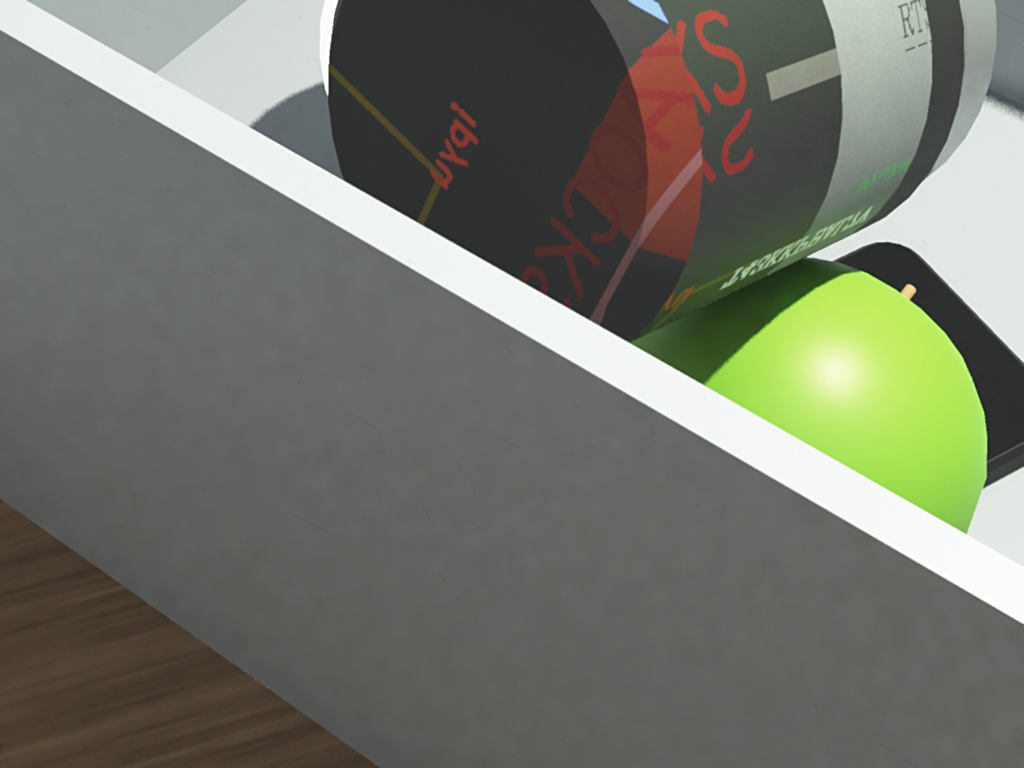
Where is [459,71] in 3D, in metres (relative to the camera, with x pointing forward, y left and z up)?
(0.325, 0.009, 0.052)

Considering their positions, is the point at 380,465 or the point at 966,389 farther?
the point at 966,389

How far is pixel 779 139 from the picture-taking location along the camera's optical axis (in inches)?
12.59

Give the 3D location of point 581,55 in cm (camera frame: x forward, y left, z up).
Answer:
(30.6, -1.1, 5.1)

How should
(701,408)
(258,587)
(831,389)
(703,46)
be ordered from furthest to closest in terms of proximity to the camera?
1. (258,587)
2. (831,389)
3. (703,46)
4. (701,408)

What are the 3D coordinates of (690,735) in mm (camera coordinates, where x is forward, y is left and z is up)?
(309, -28, -55)

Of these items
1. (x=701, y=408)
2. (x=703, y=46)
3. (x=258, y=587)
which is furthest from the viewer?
(x=258, y=587)

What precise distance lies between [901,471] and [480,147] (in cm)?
10.1

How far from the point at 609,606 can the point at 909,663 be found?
0.056 metres

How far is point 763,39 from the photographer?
315 millimetres

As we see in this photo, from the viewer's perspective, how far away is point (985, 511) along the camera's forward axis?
17.50 inches

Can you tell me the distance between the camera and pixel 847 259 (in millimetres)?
481

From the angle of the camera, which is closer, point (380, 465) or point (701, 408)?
point (701, 408)

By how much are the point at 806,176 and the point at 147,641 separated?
0.610 ft

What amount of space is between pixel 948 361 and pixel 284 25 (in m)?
0.244

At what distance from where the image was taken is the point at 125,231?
318 millimetres

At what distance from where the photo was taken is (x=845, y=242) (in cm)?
49.5

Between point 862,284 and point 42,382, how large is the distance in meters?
0.161

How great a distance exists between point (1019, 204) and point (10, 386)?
25.8cm

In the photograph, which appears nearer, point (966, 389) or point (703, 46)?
point (703, 46)

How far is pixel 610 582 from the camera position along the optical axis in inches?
11.50

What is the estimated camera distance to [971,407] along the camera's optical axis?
14.88 inches

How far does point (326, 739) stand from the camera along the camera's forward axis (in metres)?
0.414
